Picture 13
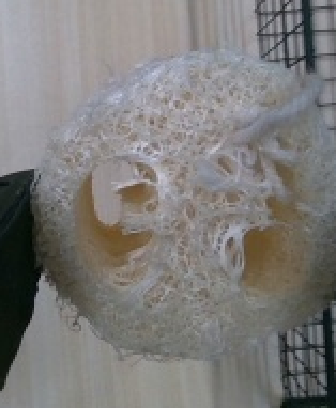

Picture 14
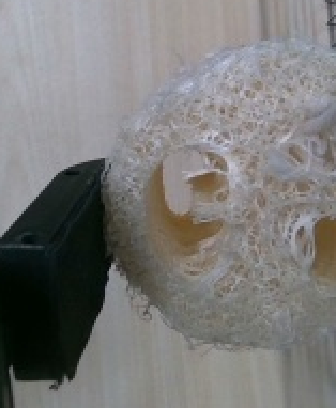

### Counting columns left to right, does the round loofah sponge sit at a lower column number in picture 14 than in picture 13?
no

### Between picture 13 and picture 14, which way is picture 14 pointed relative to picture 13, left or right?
left

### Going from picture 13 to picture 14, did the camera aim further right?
no

